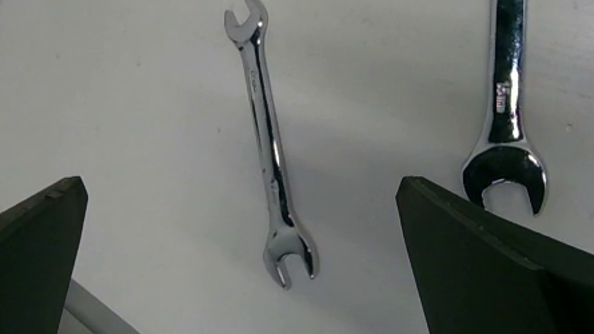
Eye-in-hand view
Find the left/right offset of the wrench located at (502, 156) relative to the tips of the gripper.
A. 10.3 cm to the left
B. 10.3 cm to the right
B
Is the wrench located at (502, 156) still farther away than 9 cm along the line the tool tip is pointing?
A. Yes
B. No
B
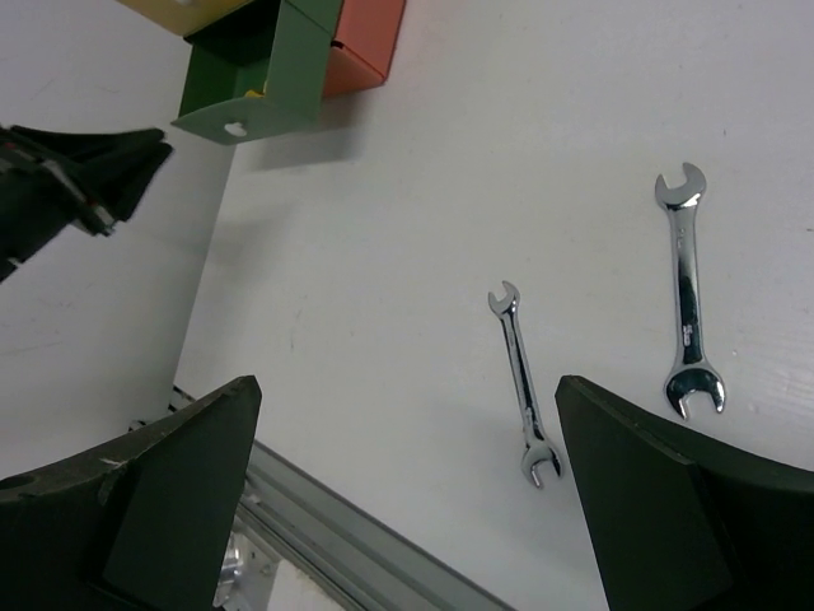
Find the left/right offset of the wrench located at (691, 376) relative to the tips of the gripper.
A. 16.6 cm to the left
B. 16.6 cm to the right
B
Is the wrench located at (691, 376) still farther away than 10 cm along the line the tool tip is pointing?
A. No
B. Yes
A
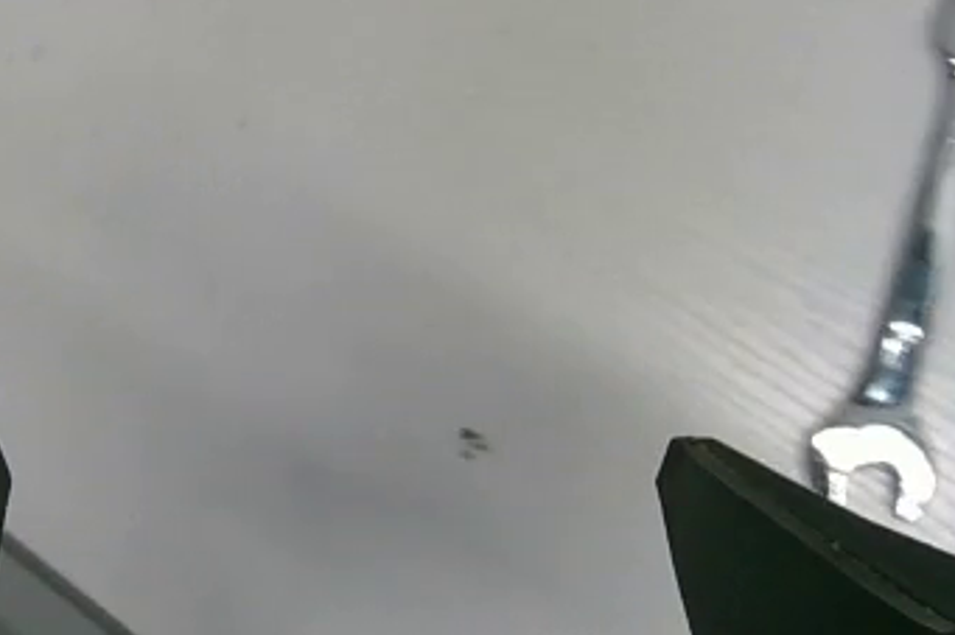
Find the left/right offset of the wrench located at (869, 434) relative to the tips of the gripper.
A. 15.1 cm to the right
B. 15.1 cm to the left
A
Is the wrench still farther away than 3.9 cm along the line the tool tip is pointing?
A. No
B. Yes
B
